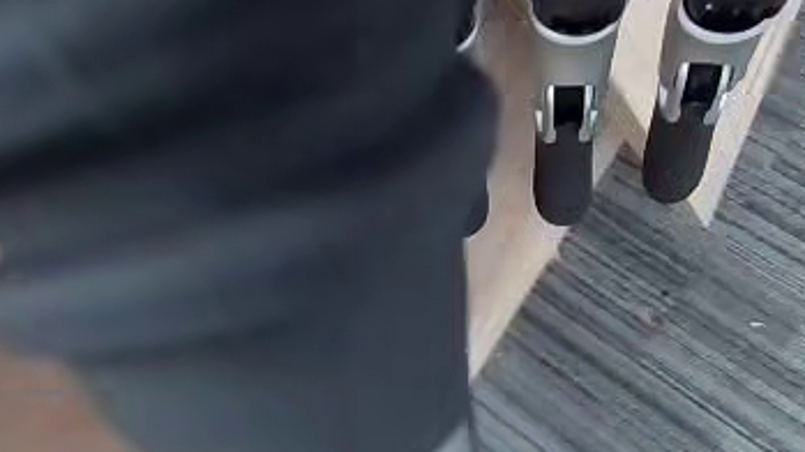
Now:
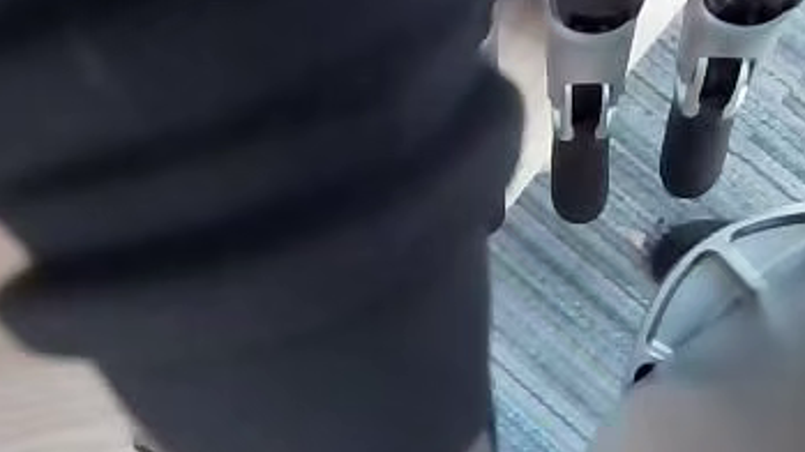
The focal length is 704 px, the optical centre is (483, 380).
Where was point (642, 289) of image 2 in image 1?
[654, 360]
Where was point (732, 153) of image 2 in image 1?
[726, 218]
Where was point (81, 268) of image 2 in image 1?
on the gripper
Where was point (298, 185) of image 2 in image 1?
on the gripper
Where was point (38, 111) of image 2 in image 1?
on the gripper
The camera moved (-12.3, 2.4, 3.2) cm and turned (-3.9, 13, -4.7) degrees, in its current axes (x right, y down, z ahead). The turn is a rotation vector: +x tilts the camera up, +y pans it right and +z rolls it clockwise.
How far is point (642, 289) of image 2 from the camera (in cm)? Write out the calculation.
Match in image 1: (654, 360)
Lens distortion: small
Corrected for the turn = (654, 360) rotated by (3.9, -13, 4.7) degrees = (494, 320)
Parallax in x = 494 − 642 = -148 px
Pixels from centre = 494 − 483 = 11 px
Depth = (focal length × move right − pixels from centre × move ahead) / parallax = (704 × (-12.3) − 11 × 3.2) / (-148) = (-8659.2 − 35.2) / (-148) = -8694.4 / (-148) = 58.7 cm
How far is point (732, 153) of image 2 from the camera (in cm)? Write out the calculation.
Match in image 1: (726, 218)
Lens distortion: small
Corrected for the turn = (726, 218) rotated by (3.9, -13, 4.7) degrees = (574, 190)
Parallax in x = 574 − 732 = -158 px
Pixels from centre = 574 − 483 = 91 px
Depth = (focal length × move right − pixels from centre × move ahead) / parallax = (704 × (-12.3) − 91 × 3.2) / (-158) = (-8659.2 − 291.2) / (-158) = -8950.4 / (-158) = 56.6 cm
